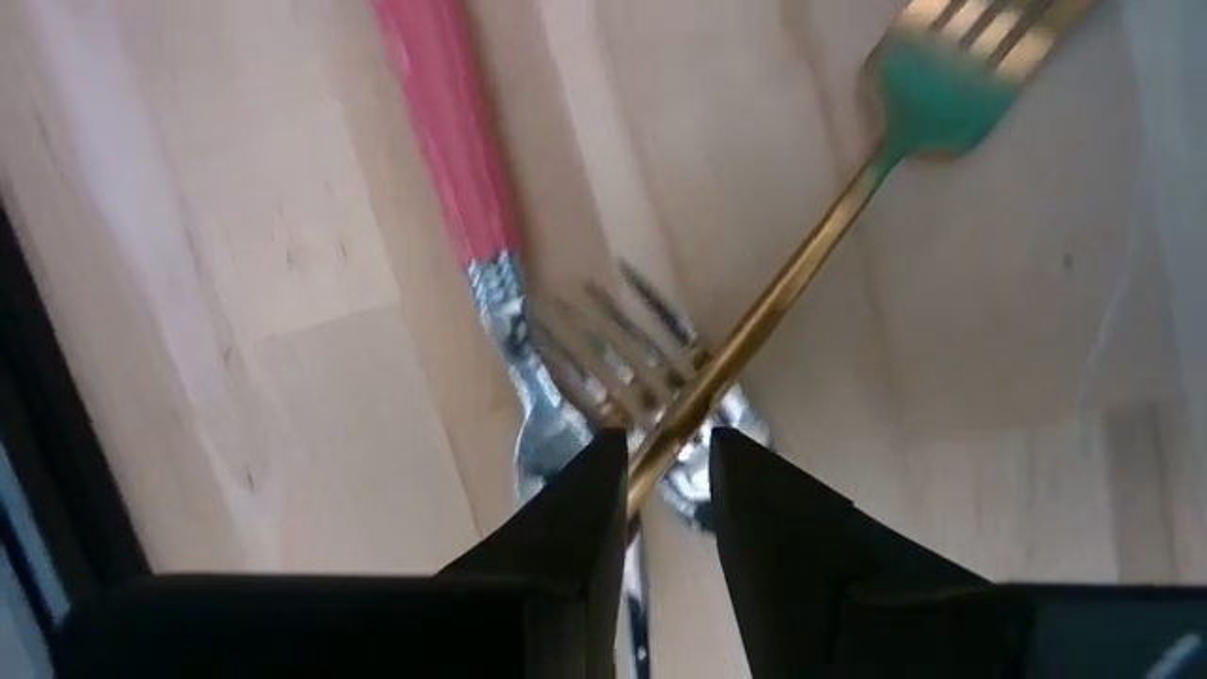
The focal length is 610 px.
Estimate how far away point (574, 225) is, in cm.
12.4
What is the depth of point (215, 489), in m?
0.15
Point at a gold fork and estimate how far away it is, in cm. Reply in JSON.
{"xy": [962, 49], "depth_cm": 10.4}
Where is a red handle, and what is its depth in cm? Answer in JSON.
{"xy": [455, 151], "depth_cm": 12.2}
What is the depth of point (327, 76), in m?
0.13
